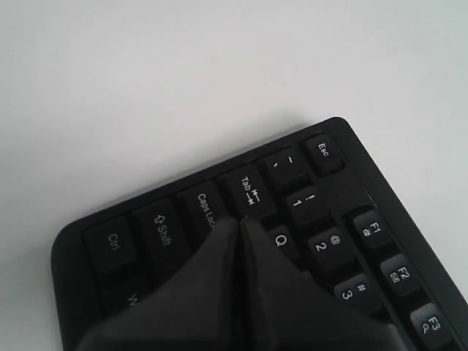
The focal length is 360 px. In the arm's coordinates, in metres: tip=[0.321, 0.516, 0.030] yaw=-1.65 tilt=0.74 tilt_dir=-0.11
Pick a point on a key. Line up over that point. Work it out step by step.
Key: at (110, 241)
Where the gripper would land: (233, 271)
Error right in the picture ≈ -0.049 m
Error up in the picture ≈ 0.009 m
Picture right, in the arm's axes = (cos(yaw), sin(yaw)) = (cos(-1.65), sin(-1.65)) = (-0.079, -0.997)
Picture up, in the arm's axes = (-sin(yaw), cos(yaw)) = (0.997, -0.079)
Move = error right * picture right + error up * picture up = -0.049 * (-0.079, -0.997) + 0.009 * (0.997, -0.079) = (0.013, 0.048) m
Target = tip + move = (0.321, 0.516) + (0.013, 0.048) = (0.334, 0.564) m
Distance to move = sqrt(0.013^2 + 0.048^2) = 0.050 m
Lined up already (within 0.02 m)? 0.050 >= 0.02, so no
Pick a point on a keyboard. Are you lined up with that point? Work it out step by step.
Keyboard: at (329, 210)
Where the gripper would land: (233, 271)
Error right in the picture ≈ 0.039 m
Error up in the picture ≈ 0.024 m
Picture right, in the arm's axes = (cos(yaw), sin(yaw)) = (cos(-1.65), sin(-1.65)) = (-0.079, -0.997)
Picture up, in the arm's axes = (-sin(yaw), cos(yaw)) = (0.997, -0.079)
Move = error right * picture right + error up * picture up = 0.039 * (-0.079, -0.997) + 0.024 * (0.997, -0.079) = (0.021, -0.041) m
Target = tip + move = (0.321, 0.516) + (0.021, -0.041) = (0.342, 0.475) m
Distance to move = sqrt(0.021^2 + (-0.041)^2) = 0.046 m
Lined up (within 0.02 m)? 0.046 >= 0.02, so no
